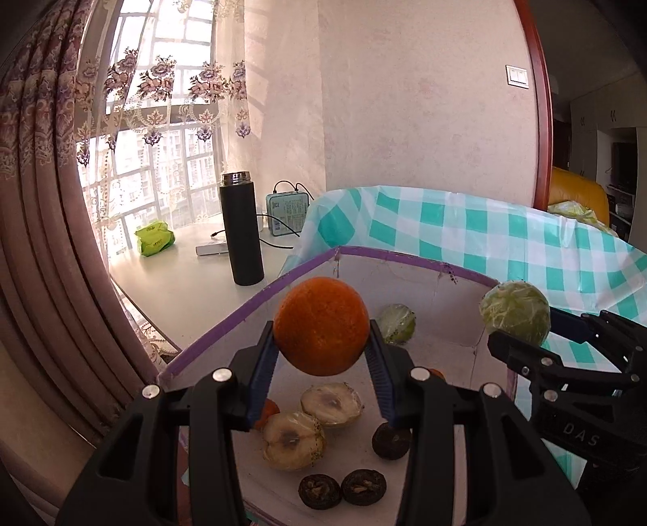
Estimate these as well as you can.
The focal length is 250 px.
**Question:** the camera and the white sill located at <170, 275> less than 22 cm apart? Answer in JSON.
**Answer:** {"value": false}

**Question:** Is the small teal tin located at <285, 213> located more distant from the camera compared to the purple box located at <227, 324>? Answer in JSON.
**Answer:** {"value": true}

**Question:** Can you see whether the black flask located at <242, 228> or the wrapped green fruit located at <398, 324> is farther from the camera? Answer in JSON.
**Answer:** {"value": "black flask"}

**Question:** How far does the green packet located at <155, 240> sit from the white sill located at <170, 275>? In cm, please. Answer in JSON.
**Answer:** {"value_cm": 22.9}

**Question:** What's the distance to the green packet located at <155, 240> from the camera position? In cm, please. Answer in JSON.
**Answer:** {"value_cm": 66.7}

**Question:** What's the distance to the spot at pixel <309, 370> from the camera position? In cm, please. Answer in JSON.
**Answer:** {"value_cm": 10.3}

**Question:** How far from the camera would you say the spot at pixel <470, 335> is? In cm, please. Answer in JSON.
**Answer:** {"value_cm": 30.6}

